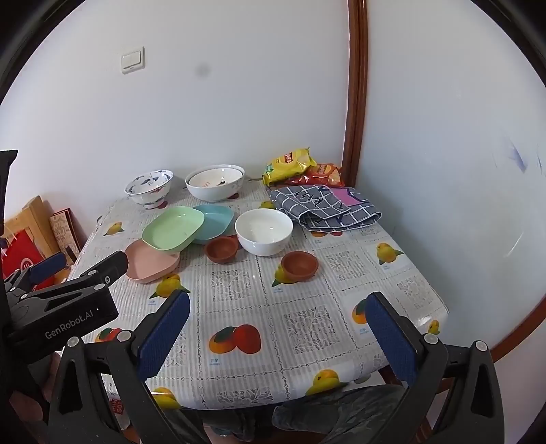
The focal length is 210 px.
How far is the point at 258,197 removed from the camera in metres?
0.65

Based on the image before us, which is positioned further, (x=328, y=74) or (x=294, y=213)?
(x=328, y=74)

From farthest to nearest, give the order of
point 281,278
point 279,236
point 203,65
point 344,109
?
1. point 344,109
2. point 203,65
3. point 279,236
4. point 281,278

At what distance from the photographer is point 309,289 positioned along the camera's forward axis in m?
0.38

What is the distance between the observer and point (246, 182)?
0.74 m

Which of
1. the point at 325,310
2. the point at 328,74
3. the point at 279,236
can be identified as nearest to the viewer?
the point at 325,310

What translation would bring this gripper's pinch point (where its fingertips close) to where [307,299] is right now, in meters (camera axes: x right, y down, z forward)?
(0.054, 0.082, 0.232)

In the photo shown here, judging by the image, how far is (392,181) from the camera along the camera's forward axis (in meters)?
0.61

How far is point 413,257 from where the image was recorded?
563mm

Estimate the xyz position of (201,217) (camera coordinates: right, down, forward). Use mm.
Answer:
(-170, -35, 452)

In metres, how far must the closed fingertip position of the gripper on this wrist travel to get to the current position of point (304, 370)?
0.21

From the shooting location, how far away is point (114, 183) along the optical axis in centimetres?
63.5

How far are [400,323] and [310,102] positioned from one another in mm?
787

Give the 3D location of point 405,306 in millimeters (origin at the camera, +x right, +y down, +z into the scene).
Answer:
(248, 142, 335)

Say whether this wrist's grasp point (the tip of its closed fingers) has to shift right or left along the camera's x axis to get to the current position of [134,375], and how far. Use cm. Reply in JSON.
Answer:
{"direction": "left", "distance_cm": 4.8}

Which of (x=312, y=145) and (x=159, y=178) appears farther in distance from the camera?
(x=312, y=145)

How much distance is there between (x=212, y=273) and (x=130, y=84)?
2.313 ft

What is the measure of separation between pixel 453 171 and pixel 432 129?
0.13 m

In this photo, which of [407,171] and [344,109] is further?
[344,109]

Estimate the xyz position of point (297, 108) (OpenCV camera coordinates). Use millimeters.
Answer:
(73, -451, 669)

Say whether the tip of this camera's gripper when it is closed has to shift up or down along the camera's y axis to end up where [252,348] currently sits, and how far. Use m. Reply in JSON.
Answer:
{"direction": "down", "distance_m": 0.141}

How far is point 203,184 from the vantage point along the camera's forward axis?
0.69 metres

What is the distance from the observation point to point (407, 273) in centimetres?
40.2

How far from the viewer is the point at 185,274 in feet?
1.31

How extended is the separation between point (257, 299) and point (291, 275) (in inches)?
2.96

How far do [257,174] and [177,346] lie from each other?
65.8cm

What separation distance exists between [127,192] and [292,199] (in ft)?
1.71
